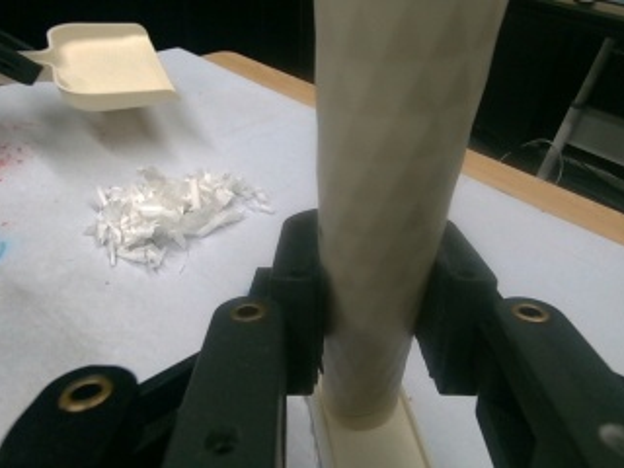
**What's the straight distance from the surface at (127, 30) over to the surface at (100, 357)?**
40.9 cm

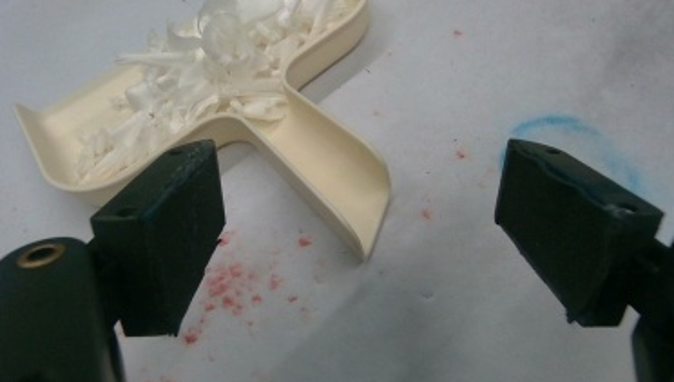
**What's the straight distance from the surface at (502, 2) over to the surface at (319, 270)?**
15.9 cm

